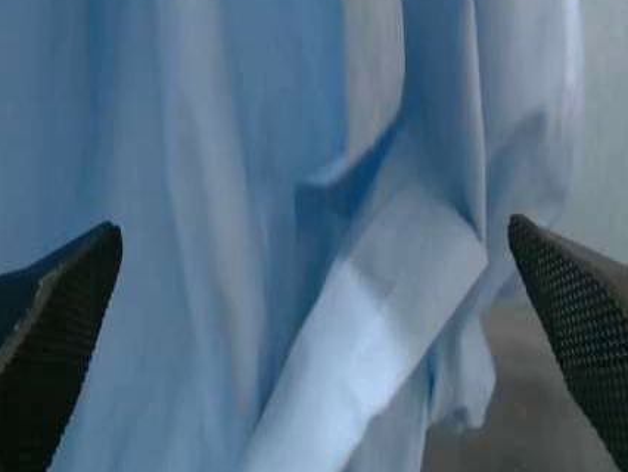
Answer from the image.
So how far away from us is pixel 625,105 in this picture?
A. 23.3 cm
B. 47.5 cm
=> B
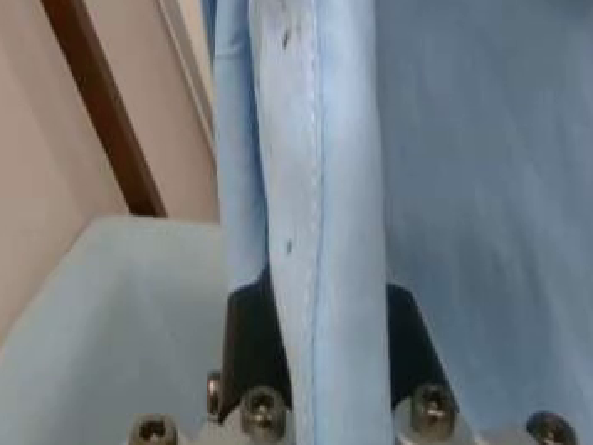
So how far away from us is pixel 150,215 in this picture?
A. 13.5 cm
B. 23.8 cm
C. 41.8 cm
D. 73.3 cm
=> D
